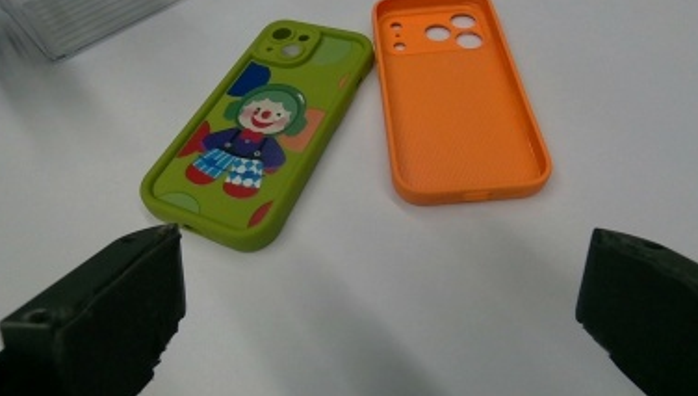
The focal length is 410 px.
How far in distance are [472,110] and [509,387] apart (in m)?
0.139

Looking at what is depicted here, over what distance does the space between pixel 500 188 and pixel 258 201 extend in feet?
0.367

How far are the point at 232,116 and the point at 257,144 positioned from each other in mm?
27

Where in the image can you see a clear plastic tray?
[86, 12]

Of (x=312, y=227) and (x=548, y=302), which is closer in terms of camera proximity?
(x=548, y=302)

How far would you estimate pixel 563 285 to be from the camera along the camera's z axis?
0.168 m

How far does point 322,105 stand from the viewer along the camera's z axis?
0.725 ft

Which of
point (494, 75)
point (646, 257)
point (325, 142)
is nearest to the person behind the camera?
point (646, 257)

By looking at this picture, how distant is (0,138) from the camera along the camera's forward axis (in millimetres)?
247

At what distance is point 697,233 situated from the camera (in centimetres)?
17.5

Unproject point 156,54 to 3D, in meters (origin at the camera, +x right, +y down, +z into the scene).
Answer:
(-0.133, -0.099, 0.277)

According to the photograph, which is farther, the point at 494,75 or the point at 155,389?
the point at 494,75

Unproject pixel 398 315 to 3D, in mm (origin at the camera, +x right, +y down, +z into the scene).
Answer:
(20, 49, 167)

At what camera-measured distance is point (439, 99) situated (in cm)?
22.8

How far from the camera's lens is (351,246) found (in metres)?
0.186

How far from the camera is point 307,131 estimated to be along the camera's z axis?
8.33 inches

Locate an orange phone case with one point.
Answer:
(459, 95)

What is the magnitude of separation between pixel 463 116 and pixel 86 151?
21.7 centimetres

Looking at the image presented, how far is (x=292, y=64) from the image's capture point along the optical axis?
0.239 meters
